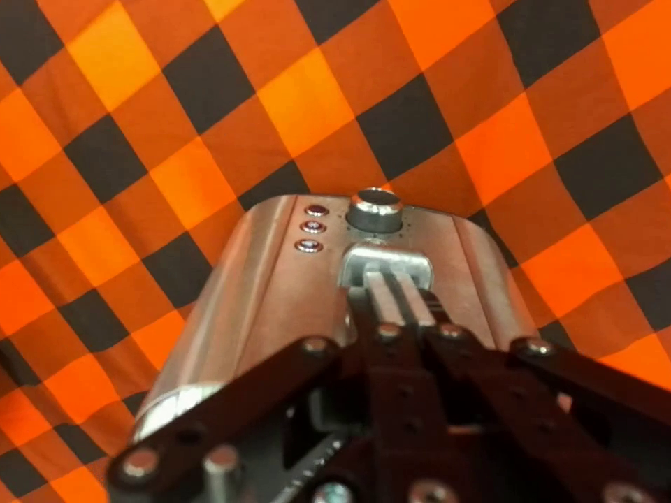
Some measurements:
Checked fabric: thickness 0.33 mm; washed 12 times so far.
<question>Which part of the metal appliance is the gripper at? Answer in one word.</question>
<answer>Lever</answer>
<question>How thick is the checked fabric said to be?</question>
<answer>0.33 mm</answer>
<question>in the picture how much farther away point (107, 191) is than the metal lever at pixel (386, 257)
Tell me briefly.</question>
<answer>By about 12.2 cm.</answer>
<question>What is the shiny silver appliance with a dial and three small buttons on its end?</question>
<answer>A toaster</answer>
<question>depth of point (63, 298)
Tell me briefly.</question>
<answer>33.0 cm, roughly.</answer>
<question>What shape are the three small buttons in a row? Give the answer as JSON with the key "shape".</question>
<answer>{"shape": "round"}</answer>
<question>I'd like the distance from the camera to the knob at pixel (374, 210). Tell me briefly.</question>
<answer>22.0 cm.</answer>
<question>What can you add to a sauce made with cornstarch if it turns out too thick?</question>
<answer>A little water or stock</answer>
